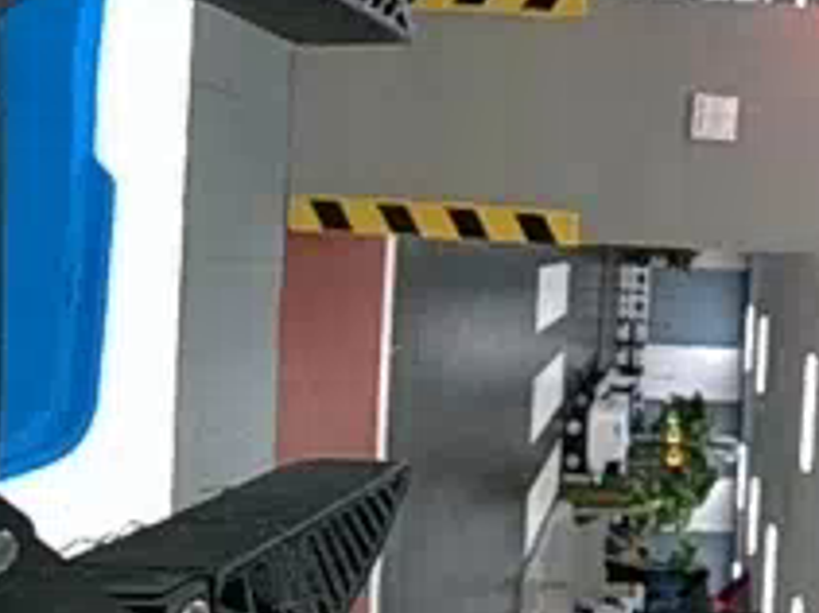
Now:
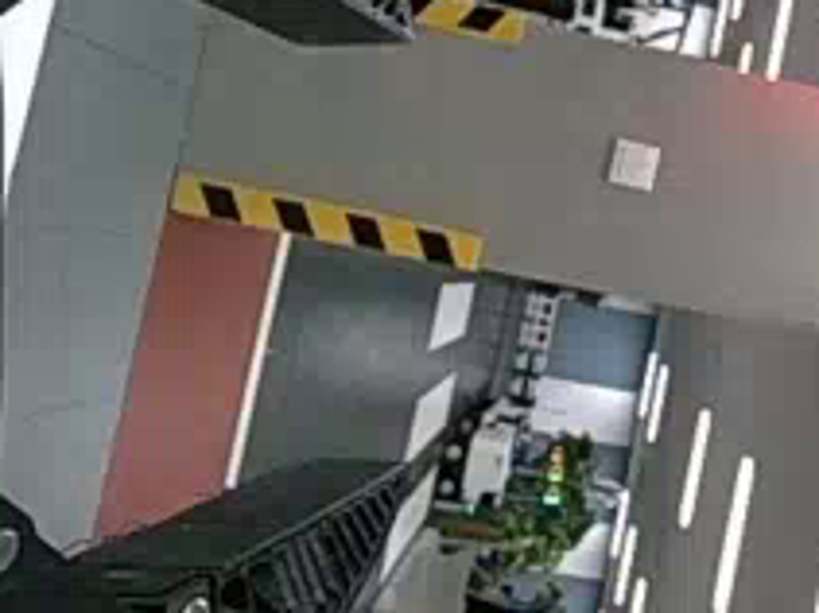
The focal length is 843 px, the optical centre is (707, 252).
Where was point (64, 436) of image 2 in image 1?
[230, 449]
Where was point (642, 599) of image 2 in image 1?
[775, 546]
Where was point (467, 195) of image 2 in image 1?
[553, 171]
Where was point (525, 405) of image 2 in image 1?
[634, 374]
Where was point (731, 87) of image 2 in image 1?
[797, 24]
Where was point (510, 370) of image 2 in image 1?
[614, 342]
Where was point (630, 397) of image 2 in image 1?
[734, 353]
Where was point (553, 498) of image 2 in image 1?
[674, 459]
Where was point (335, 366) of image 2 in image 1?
[454, 357]
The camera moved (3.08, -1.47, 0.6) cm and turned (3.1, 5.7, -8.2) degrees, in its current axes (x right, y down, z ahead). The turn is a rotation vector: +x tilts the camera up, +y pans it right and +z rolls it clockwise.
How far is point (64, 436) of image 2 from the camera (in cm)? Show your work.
In image 1: (230, 449)
Lens distortion: too large to triangulate
Estimated depth ≈ 190.1 cm
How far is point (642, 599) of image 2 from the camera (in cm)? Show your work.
In image 1: (775, 546)
Lens distortion: small
Corrected for the turn = (775, 546) rotated by (-3.1, -5.7, 8.2) degrees = (645, 599)
Shift in x = 645 − 642 = 3 px, too small to triangulate
Estimated depth ≈ 962.6 cm
